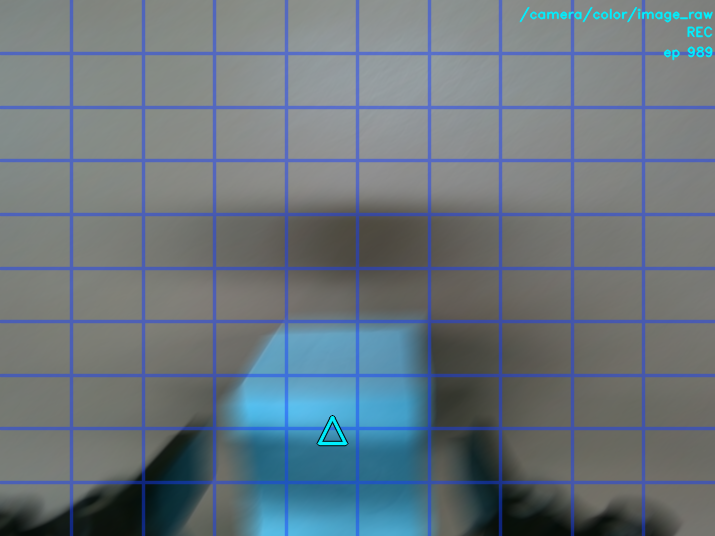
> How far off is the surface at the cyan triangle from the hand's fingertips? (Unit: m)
0.036 m
